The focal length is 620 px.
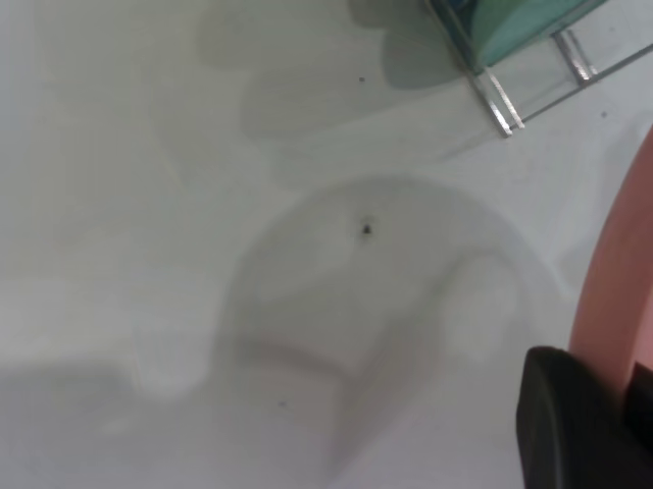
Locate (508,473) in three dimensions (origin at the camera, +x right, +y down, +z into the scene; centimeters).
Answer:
(8.6, 10.9, 30.9)

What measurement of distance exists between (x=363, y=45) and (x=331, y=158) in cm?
6.9

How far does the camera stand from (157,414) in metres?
0.24

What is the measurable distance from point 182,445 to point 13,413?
60 millimetres

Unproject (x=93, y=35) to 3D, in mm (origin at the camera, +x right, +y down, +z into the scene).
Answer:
(-98, -89, 257)

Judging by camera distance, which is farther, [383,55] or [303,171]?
[383,55]

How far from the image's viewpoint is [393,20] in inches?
13.34

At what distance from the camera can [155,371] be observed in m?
0.24

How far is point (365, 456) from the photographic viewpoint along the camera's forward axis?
274 mm

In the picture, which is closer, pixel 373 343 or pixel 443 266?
pixel 373 343

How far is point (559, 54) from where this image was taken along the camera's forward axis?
39.9 cm

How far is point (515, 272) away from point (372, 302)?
0.09 m

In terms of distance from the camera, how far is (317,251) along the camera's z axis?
0.28 metres

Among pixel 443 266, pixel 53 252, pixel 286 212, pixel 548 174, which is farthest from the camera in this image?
pixel 548 174

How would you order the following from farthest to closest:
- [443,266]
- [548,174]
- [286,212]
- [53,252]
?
1. [548,174]
2. [443,266]
3. [286,212]
4. [53,252]

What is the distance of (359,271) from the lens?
0.962 feet

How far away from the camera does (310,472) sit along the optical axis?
0.26 metres

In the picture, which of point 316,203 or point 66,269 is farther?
point 316,203

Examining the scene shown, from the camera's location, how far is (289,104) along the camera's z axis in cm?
29.5

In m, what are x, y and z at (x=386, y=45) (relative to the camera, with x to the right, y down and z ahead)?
(0.028, -0.110, 0.333)

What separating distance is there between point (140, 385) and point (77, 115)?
10.8cm

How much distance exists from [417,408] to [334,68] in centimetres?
17.0

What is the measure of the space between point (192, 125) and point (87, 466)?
14.1 cm
